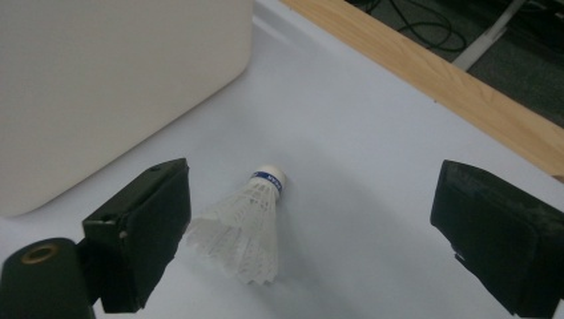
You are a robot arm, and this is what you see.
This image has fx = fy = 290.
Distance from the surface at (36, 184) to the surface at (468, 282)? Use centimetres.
30.4 centimetres.
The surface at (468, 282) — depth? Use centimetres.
21.0 centimetres.
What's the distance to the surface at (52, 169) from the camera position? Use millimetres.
184 millimetres.
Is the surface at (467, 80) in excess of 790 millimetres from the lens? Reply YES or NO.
NO.
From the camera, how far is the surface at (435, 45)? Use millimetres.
1337 millimetres.
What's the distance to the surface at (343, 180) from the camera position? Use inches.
9.5 inches.
